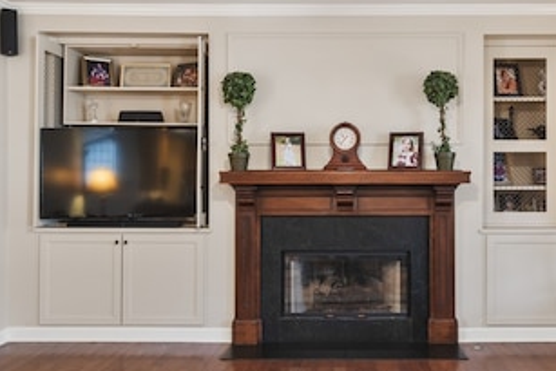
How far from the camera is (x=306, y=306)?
4.72 meters

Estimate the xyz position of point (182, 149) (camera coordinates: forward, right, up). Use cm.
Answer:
(486, -73, 28)

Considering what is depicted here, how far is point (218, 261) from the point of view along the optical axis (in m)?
4.80

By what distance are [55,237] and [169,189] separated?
3.15 ft

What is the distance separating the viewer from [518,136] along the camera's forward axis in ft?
15.4

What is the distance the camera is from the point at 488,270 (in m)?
4.53

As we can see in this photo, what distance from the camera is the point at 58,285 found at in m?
4.96

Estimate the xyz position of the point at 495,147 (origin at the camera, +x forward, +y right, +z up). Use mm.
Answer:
(4644, 1750, 306)

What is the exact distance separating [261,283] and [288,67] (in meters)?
1.69

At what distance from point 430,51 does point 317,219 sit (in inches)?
62.1

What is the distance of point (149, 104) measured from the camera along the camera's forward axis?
5.30 meters

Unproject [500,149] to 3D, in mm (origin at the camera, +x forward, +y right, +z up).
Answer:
(4649, 1798, 292)

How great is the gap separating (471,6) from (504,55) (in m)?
0.51

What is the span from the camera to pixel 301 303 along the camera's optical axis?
4724 mm

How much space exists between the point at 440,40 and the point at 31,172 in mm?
3370

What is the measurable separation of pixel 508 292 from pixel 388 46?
84.6 inches

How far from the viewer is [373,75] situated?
15.3ft

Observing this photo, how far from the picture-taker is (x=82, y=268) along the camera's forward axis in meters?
4.94
